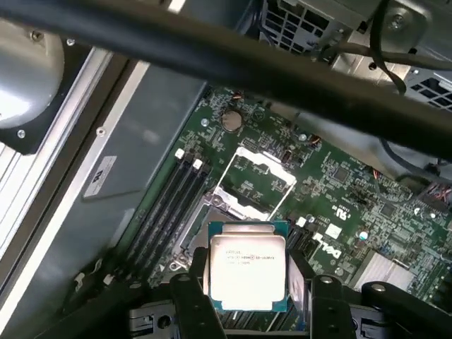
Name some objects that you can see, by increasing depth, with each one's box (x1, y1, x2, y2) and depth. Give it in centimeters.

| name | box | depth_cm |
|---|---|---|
| metal CPU socket | [209, 222, 287, 311] | 15.2 |
| green motherboard | [119, 88, 452, 302] | 28.0 |
| black RAM slot | [126, 155, 193, 264] | 28.6 |
| black RAM slot | [141, 166, 210, 274] | 28.8 |
| black RAM slot | [133, 166, 198, 273] | 28.9 |

